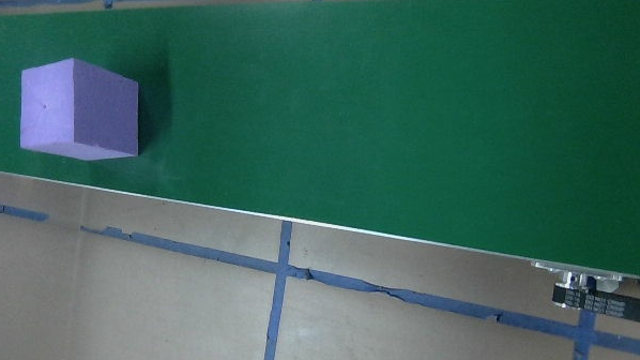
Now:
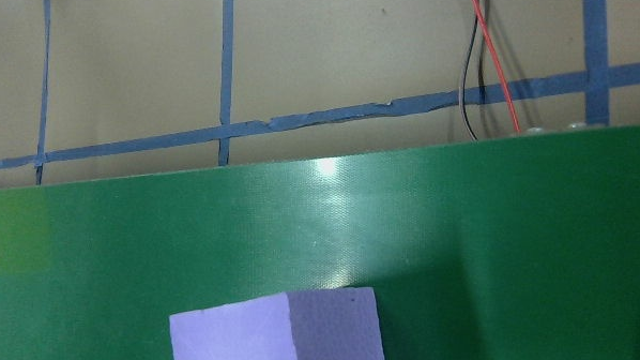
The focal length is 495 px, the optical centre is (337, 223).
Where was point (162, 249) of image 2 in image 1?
[288, 64]
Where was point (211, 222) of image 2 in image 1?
[339, 43]
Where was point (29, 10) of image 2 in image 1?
out of view
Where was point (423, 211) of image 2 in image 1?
[526, 40]
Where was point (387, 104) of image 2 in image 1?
out of view
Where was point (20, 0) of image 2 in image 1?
out of view
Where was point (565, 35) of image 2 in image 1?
out of view
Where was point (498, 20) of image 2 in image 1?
out of view
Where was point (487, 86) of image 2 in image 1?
out of view
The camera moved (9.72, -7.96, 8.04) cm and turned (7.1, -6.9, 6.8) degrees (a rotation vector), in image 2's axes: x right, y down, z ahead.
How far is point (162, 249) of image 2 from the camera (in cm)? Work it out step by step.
Match in image 1: (288, 64)
Lens distortion: small
Without the rotation = (288, 64) rotated by (-7.1, 6.9, -6.8) degrees = (334, 133)
Parallax in x = 334 - 162 = 172 px
Pixels from centre = 334 - 337 = -3 px
Depth = (focal length * move right - pixels from centre * move ahead) / parallax = (495 * 9.72 - (-3) * 8.04) / 172 = (4811.4 - (-24.12)) / 172 = 4835.52 / 172 = 28.1 cm
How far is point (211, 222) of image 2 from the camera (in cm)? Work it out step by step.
Match in image 1: (339, 43)
Lens distortion: small
Without the rotation = (339, 43) rotated by (-7.1, 6.9, -6.8) degrees = (381, 106)
Parallax in x = 381 - 211 = 170 px
Pixels from centre = 381 - 337 = 44 px
Depth = (focal length * move right - pixels from centre * move ahead) / parallax = (495 * 9.72 - 44 * 8.04) / 170 = (4811.4 - 353.76) / 170 = 4457.64 / 170 = 26.2 cm
